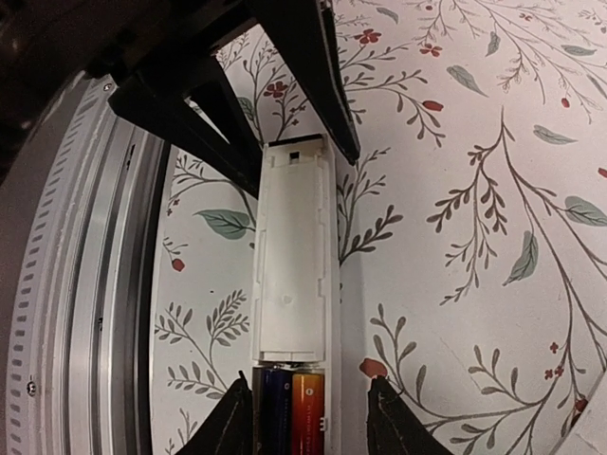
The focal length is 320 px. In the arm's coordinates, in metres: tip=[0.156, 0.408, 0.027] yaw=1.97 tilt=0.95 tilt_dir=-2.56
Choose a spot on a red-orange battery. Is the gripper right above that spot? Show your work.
Red-orange battery: at (306, 435)
Where the gripper would land: (309, 390)
Offset right in the picture ≈ 0.000 m
Offset up in the picture ≈ -0.015 m
Picture right, in the arm's axes = (cos(yaw), sin(yaw)) = (cos(1.97), sin(1.97)) = (-0.389, 0.921)
Picture up, in the arm's axes = (-sin(yaw), cos(yaw)) = (-0.921, -0.389)
Move = offset right × picture right + offset up × picture up = 0.000 × (-0.389, 0.921) + (-0.015) × (-0.921, -0.389) = (0.014, 0.006) m
New position = tip + move = (0.156, 0.408) + (0.014, 0.006) = (0.170, 0.414) m
Length of the move = √(0.014² + 0.006²) = 0.015 m
Lined up (within 0.02 m)? 0.015 < 0.02, so yes
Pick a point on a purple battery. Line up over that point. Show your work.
Purple battery: at (277, 391)
Where the gripper would land: (309, 390)
Offset right in the picture ≈ -0.010 m
Offset up in the picture ≈ 0.000 m
Picture right, in the arm's axes = (cos(yaw), sin(yaw)) = (cos(1.97), sin(1.97)) = (-0.389, 0.921)
Picture up, in the arm's axes = (-sin(yaw), cos(yaw)) = (-0.921, -0.389)
Move = offset right × picture right + offset up × picture up = -0.010 × (-0.389, 0.921) + 0.000 × (-0.921, -0.389) = (0.004, -0.009) m
New position = tip + move = (0.156, 0.408) + (0.004, -0.009) = (0.160, 0.399) m
Length of the move = √(0.004² + (-0.009)²) = 0.010 m
Already lined up (within 0.02 m)? 0.010 < 0.02, so yes
